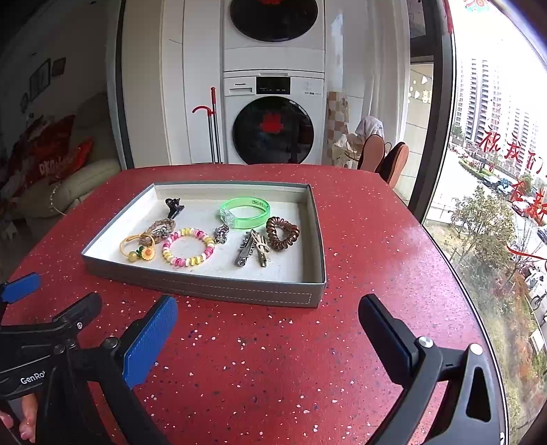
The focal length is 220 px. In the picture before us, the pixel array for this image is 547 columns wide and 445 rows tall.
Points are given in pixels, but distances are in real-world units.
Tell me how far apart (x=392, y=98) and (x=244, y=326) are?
4.006ft

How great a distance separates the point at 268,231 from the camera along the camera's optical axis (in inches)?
10.60

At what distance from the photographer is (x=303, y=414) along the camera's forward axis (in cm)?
10.9

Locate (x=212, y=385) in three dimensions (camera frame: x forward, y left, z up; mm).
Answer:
(126, 47, -125)

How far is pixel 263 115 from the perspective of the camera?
117.3 cm

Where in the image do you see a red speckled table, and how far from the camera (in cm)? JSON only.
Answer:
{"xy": [273, 364], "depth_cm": 14.6}

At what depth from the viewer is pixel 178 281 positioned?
185 millimetres

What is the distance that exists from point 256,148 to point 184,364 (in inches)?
50.97

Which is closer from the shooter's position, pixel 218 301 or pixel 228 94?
pixel 218 301

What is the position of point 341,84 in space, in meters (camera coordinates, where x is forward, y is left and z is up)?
(1.111, -0.434, 0.876)

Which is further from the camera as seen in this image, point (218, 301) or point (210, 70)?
point (210, 70)

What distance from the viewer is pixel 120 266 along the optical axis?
183 millimetres

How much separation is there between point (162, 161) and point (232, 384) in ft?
3.944

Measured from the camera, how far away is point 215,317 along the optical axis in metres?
0.182

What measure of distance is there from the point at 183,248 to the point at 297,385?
0.205 meters

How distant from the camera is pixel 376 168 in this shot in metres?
0.879

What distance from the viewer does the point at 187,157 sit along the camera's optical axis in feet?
4.316

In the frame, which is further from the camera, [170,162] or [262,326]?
[170,162]
